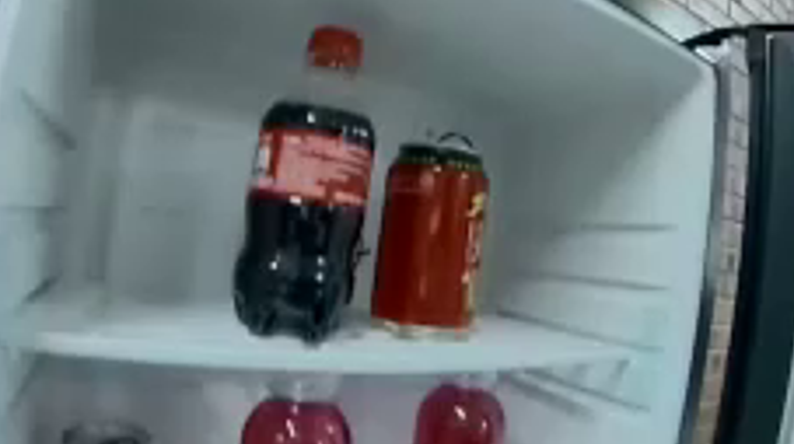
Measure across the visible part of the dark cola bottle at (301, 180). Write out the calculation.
Actual size ~ 5.8 cm
Opposite edges: (251, 171), (368, 193)
Size in the image = sqrt((368 - 251)**2 + (193 - 171)**2) = 119 px
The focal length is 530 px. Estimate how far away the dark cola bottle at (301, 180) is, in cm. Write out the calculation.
Distance = focal length * actual size / size in the image = 530 * 5.8 / 119 = 25.8 cm
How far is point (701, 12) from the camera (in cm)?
107.8
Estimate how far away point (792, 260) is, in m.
0.268
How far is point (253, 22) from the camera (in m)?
0.330
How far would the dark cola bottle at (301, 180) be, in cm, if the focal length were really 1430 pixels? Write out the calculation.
Distance = focal length * actual size / size in the image = 1430 * 5.8 / 119 = 69.7 cm
